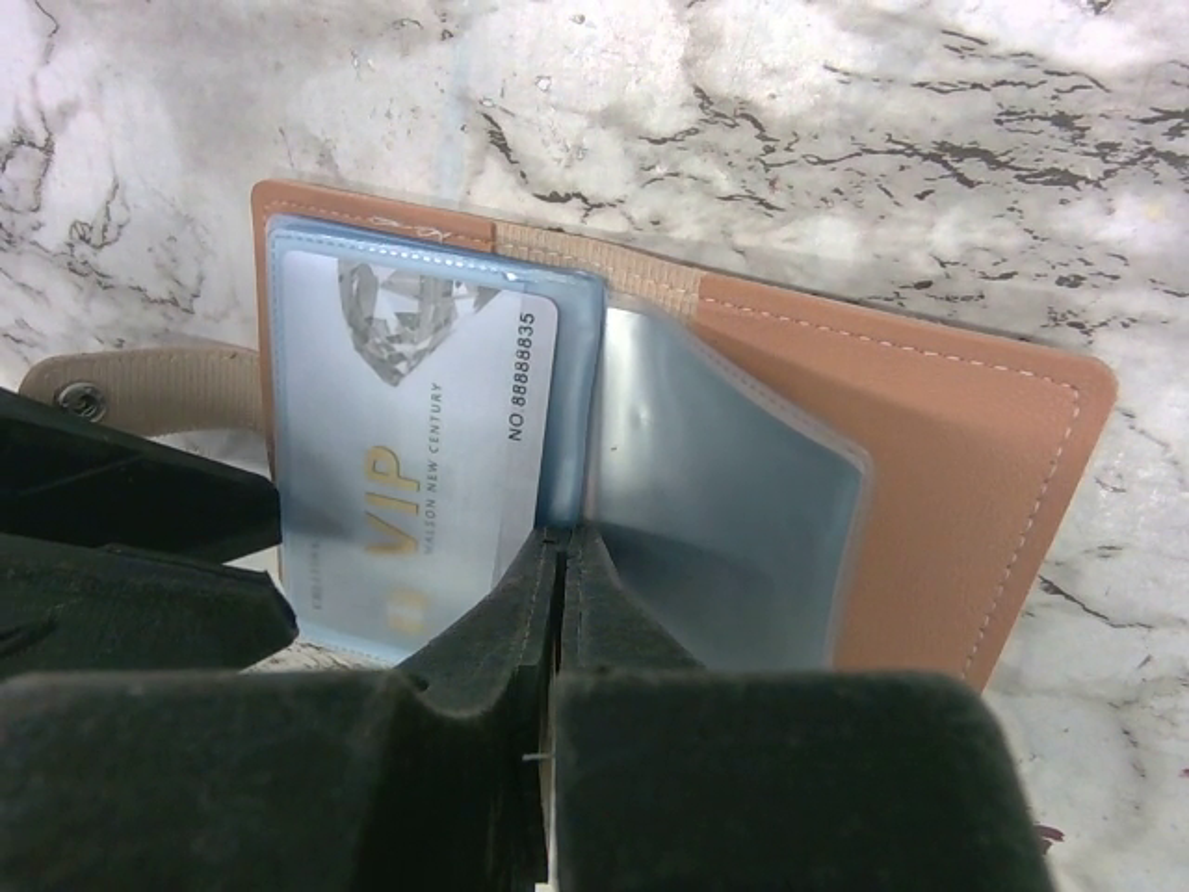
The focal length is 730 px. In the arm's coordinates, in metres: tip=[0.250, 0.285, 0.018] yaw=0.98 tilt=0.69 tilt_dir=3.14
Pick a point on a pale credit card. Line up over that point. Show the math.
Pale credit card: at (411, 380)
Spot straight below the gripper: (582, 537)
Offset right in the image ≈ -0.029 m
Offset up in the image ≈ 0.034 m
Image right, in the arm's axes = (cos(yaw), sin(yaw)) = (cos(0.98), sin(0.98)) = (0.557, 0.830)
Image up, in the arm's axes = (-sin(yaw), cos(yaw)) = (-0.830, 0.557)
Move = offset right * image right + offset up * image up = -0.029 * (0.557, 0.830) + 0.034 * (-0.830, 0.557) = (-0.044, -0.005) m
Target = tip + move = (0.250, 0.285) + (-0.044, -0.005) = (0.206, 0.280) m
Length of the move = sqrt((-0.044)^2 + (-0.005)^2) = 0.044 m
Already lined up (within 0.02 m)? 0.044 >= 0.02, so no
